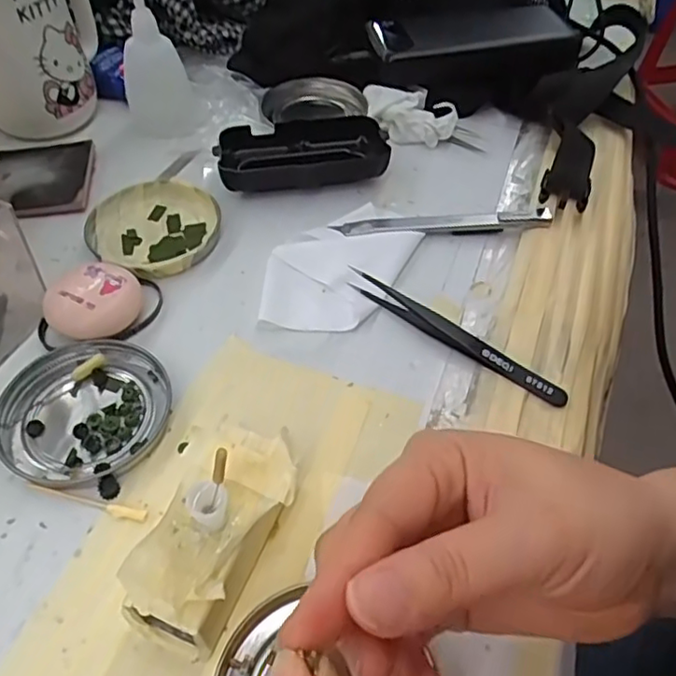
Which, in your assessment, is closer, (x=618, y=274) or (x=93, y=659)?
(x=93, y=659)

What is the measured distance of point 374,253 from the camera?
0.37 metres

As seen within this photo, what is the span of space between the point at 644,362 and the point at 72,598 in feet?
3.57

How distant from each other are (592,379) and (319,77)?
1.014 ft

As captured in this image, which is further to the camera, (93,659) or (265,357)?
(265,357)

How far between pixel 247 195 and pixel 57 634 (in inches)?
10.45

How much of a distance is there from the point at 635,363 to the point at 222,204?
953mm

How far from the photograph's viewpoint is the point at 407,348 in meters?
0.33

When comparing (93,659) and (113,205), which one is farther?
(113,205)

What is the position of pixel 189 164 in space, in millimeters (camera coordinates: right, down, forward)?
(-103, -120, 434)

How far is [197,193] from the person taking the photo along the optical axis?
39.9 cm

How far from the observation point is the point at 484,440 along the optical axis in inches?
8.27

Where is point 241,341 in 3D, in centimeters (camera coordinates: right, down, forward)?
(-5.1, 0.2, 33.2)

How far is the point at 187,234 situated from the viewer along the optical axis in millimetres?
385

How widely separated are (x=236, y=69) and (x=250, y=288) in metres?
0.22

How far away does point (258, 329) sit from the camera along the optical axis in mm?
336

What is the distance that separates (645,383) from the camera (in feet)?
3.72

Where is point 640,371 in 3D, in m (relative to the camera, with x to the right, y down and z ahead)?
(0.544, 0.060, 1.129)

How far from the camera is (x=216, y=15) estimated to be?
1.771ft

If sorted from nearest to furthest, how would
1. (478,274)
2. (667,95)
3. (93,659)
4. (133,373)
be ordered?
1. (93,659)
2. (133,373)
3. (478,274)
4. (667,95)

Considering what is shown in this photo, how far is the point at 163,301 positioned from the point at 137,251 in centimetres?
4.6

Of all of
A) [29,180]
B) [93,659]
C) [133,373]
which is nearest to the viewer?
[93,659]

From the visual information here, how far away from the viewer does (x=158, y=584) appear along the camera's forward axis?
0.714ft
